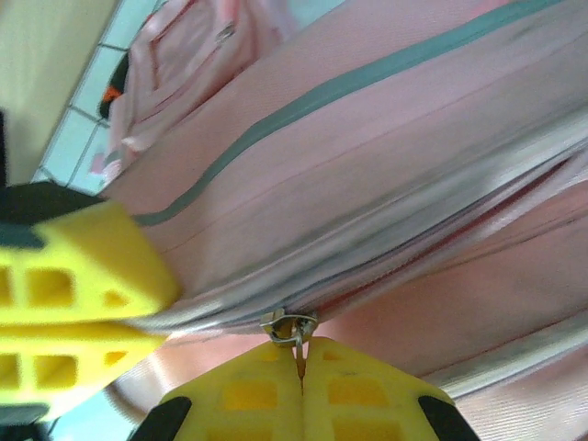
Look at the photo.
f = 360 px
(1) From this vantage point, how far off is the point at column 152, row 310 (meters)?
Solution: approximately 0.097m
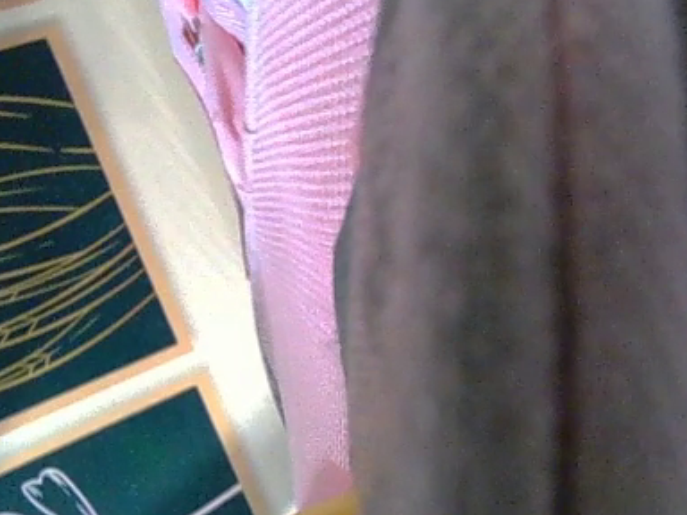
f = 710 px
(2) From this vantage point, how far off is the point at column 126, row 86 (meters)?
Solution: approximately 0.672m
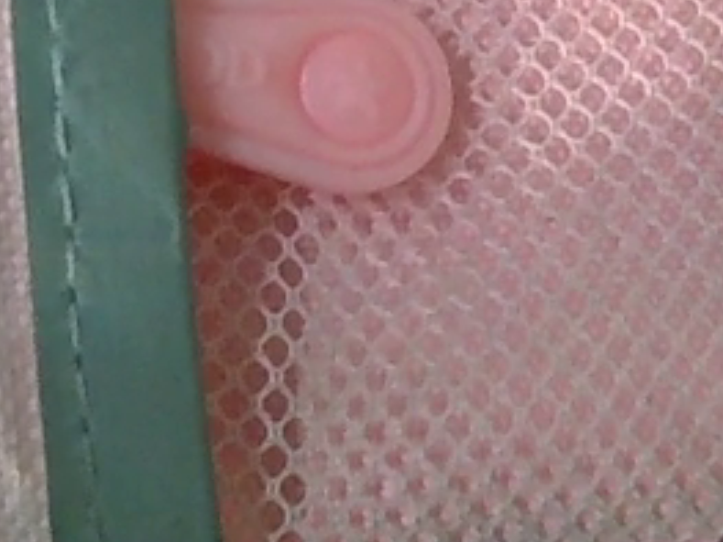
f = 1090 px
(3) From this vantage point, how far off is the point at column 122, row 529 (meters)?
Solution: approximately 0.067m
